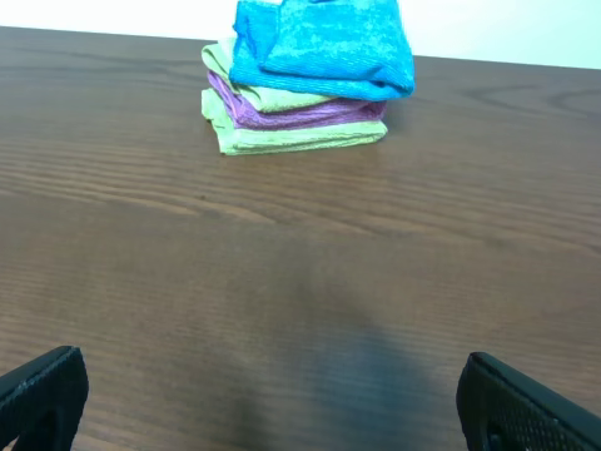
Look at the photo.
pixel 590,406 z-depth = 23.3 centimeters
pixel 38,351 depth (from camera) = 22.6 centimeters
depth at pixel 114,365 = 22.4 centimeters
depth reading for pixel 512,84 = 51.6 centimeters
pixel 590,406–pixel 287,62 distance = 29.7 centimeters
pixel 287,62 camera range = 32.0 centimeters
